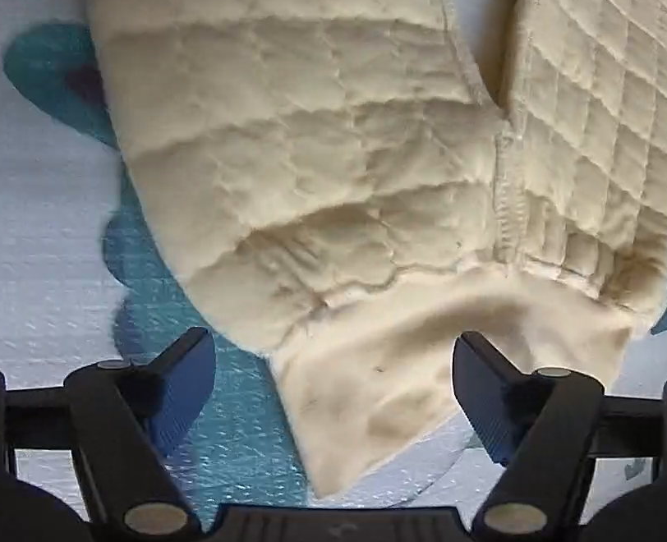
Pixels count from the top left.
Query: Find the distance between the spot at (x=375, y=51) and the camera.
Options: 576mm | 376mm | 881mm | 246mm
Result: 246mm
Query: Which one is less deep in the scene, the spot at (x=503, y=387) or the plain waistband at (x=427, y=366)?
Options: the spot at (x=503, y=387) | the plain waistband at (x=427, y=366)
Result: the spot at (x=503, y=387)
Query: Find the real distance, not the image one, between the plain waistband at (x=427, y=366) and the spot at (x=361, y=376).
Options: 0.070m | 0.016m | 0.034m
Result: 0.034m
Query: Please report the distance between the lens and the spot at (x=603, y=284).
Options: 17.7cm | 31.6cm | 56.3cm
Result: 31.6cm
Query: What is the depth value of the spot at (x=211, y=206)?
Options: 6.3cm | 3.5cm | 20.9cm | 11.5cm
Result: 20.9cm
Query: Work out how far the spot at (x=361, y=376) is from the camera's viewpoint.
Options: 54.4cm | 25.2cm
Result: 25.2cm
